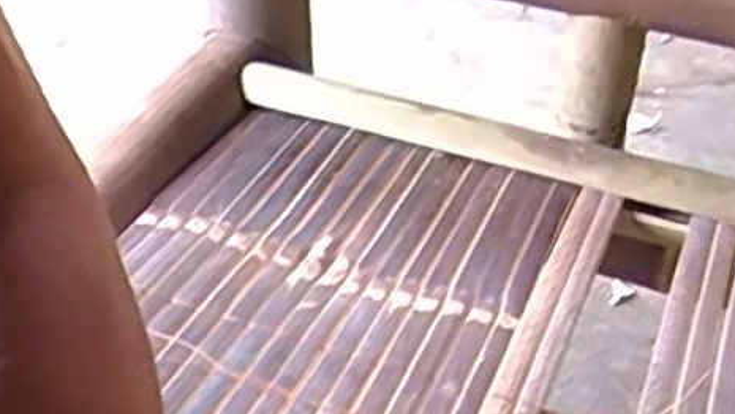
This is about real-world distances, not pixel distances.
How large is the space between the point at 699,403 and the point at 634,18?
0.30 m

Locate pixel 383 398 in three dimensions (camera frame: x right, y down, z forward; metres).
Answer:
(0.008, 0.096, 0.551)

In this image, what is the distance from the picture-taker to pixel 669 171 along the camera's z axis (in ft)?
2.31

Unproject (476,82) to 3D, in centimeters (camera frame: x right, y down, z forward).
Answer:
(15.5, -17.5, 157.7)

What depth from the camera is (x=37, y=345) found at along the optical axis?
0.31m

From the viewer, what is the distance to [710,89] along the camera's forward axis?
4.612 ft

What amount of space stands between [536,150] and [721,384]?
22.4cm

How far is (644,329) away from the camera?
102.0cm

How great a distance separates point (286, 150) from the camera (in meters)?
0.76

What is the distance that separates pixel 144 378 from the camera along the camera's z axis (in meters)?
0.32

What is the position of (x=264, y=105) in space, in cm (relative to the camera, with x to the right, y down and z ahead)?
(-7.1, -7.1, 80.1)

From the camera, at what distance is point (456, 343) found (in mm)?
594

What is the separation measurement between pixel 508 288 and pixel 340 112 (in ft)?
0.72

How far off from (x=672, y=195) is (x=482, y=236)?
12.5 cm

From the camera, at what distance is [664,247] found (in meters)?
0.72

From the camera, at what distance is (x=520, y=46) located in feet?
4.88

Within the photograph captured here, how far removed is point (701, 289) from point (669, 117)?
75.8 cm
